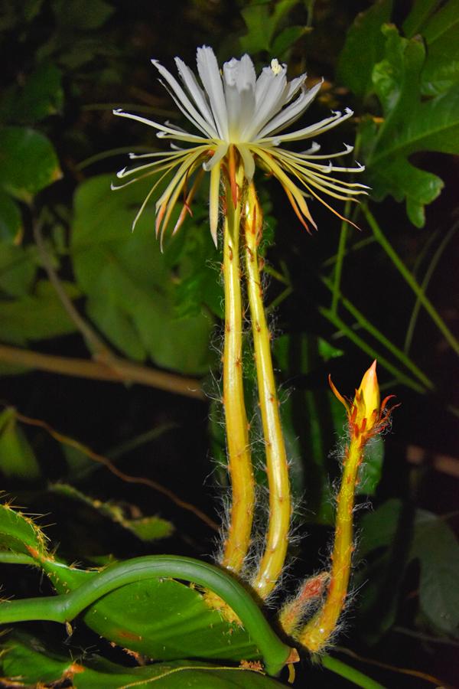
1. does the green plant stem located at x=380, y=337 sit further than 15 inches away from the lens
yes
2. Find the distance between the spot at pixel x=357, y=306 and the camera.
Along the camera's viewing axis, the spot at pixel x=357, y=306 is 24.5 inches out.
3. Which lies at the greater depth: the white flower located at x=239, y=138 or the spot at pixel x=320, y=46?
In this photo, of the white flower located at x=239, y=138 and the spot at pixel x=320, y=46, the more distant one is the spot at pixel x=320, y=46.
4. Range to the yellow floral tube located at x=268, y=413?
In camera coordinates, the yellow floral tube located at x=268, y=413 has a depth of 14.1 inches.
